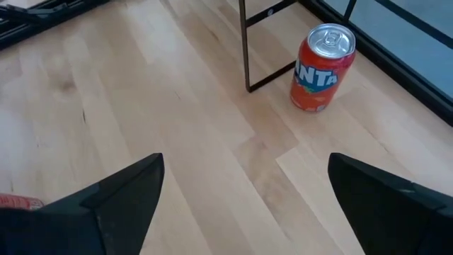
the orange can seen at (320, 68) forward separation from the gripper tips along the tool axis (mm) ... 186
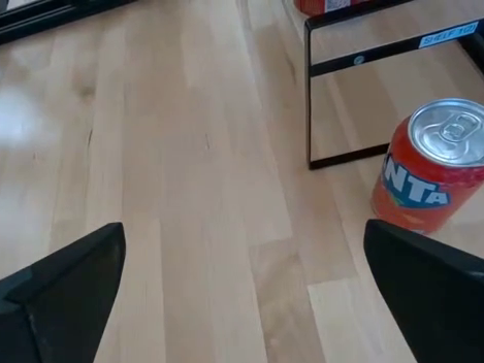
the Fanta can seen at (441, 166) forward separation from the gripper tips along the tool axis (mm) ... 108
